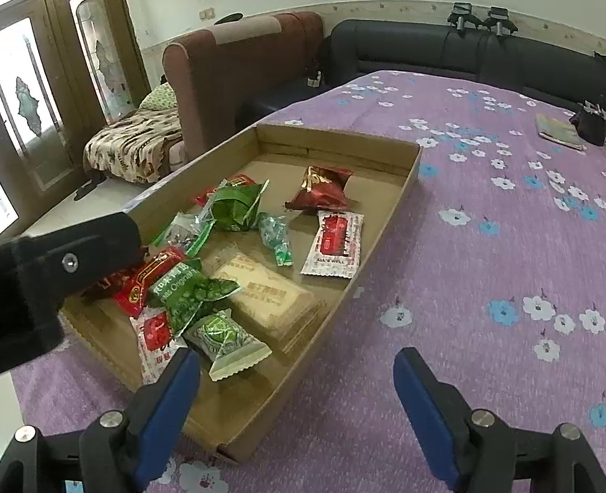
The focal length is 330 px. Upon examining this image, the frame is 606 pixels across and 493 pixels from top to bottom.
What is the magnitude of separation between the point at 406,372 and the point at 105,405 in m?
0.17

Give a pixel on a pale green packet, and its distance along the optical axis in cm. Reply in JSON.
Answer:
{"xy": [225, 339], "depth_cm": 16.6}

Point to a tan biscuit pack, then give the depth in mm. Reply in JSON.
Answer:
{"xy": [270, 302], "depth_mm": 198}

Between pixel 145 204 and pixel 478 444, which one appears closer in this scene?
pixel 478 444

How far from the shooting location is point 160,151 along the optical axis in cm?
156.1

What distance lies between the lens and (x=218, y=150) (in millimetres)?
341

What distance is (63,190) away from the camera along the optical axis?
2336mm

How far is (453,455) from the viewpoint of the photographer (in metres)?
0.06

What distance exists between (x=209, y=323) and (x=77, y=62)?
321.4 centimetres

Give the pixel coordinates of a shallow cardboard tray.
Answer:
(406, 181)

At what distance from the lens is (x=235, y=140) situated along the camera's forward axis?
359 mm

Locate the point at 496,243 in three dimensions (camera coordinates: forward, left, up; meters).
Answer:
(0.232, -0.157, 0.004)

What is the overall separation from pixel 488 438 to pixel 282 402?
0.11 m

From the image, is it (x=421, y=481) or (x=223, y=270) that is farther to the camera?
(x=223, y=270)

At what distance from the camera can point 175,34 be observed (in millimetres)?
2299

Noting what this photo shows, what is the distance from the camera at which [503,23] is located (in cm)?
100.6

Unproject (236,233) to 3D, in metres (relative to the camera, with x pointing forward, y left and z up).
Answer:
(0.271, 0.056, 0.011)

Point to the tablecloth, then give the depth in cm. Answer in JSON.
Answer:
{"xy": [512, 331], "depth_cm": 17.2}

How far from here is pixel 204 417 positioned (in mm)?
155

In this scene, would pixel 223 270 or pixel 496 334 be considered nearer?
pixel 496 334

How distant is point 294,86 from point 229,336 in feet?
5.12
